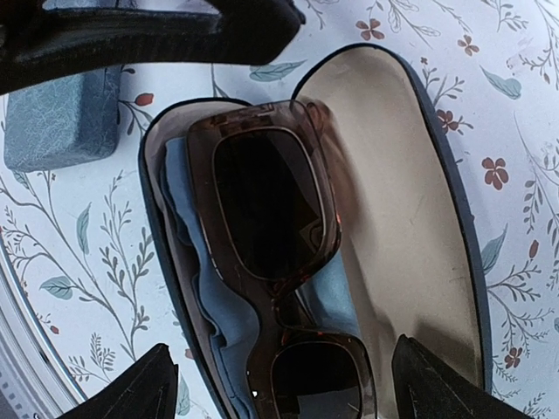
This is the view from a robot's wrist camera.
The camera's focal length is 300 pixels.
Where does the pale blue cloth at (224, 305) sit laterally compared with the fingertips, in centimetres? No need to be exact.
left by 2 cm
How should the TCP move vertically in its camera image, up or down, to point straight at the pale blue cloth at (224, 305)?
up
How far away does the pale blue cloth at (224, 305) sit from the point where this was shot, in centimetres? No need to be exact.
9 cm
